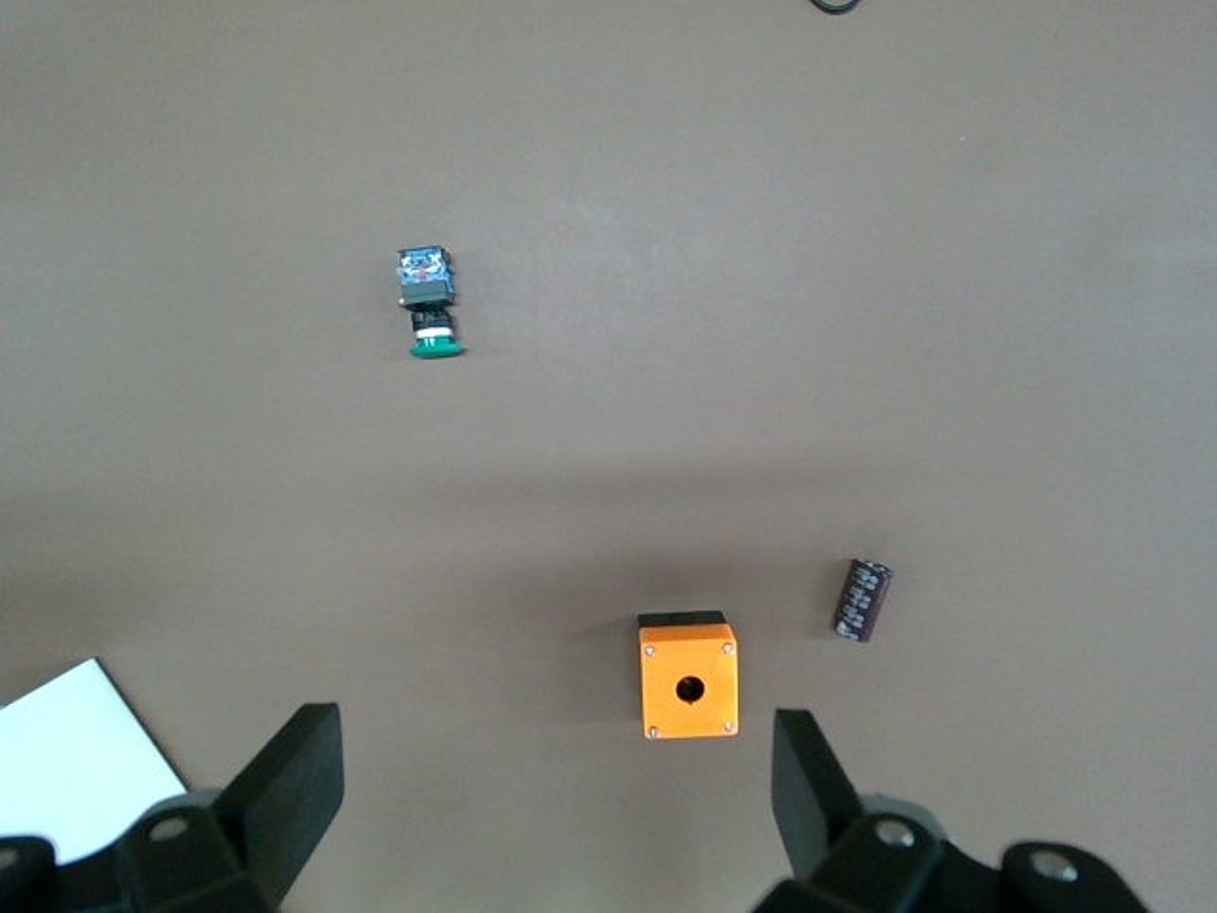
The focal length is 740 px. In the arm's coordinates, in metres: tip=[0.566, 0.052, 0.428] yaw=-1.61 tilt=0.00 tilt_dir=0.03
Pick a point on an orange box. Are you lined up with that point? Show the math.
Orange box: pixel (687, 647)
Going straight down, the gripper lands at: (594, 471)
Offset right in the image ≈ 0.069 m
Offset up in the image ≈ -0.128 m
Image right, in the arm's axes = (cos(yaw), sin(yaw)) = (cos(-1.61), sin(-1.61)) = (-0.039, -0.999)
Image up, in the arm's axes = (-sin(yaw), cos(yaw)) = (0.999, -0.039)
Move = offset right × image right + offset up × image up = 0.069 × (-0.039, -0.999) + (-0.128) × (0.999, -0.039) = (-0.131, -0.064) m
Goal = tip + move = (0.566, 0.052) + (-0.131, -0.064) = (0.435, -0.012) m
Length of the move = √((-0.131)² + (-0.064)²) = 0.146 m
Lined up (within 0.02 m)? 0.146 ≥ 0.02, so no
